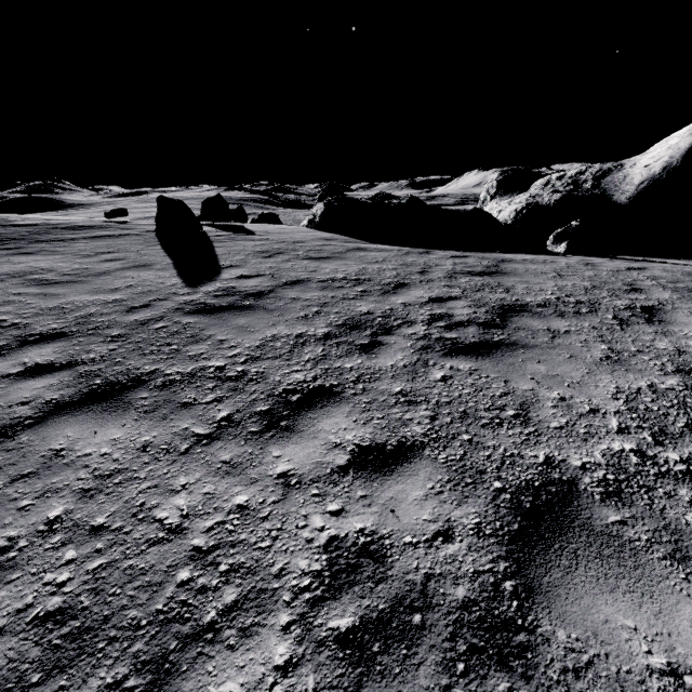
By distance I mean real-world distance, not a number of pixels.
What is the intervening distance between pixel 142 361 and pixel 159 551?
2.77 metres

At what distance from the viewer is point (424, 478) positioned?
2.58 metres

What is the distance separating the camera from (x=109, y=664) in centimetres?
162

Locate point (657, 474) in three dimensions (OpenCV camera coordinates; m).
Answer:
(2.34, 0.96, 2.59)

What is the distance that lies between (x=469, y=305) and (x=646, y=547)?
14.2 ft

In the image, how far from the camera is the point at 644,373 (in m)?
3.89

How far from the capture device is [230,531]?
7.25 feet

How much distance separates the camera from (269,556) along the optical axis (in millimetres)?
2064

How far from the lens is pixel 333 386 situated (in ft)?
12.2

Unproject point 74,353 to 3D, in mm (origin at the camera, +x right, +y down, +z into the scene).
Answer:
(-3503, 91, 4457)

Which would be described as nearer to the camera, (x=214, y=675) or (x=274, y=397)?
(x=214, y=675)

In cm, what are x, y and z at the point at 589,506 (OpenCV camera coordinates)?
(166, 109, 235)

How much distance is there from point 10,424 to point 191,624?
281cm

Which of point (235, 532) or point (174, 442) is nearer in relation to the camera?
point (235, 532)

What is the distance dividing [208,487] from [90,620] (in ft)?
2.93

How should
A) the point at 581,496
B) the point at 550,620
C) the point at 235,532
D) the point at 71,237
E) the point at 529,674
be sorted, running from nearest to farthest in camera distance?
1. the point at 529,674
2. the point at 550,620
3. the point at 235,532
4. the point at 581,496
5. the point at 71,237

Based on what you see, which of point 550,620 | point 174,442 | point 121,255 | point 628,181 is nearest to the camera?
point 550,620

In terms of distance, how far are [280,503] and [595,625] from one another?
6.08 feet

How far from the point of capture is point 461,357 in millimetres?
4273

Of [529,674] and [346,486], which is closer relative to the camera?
[529,674]

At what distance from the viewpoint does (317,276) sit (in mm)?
7555

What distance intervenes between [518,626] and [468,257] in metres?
9.11

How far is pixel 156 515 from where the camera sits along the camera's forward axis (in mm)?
2322
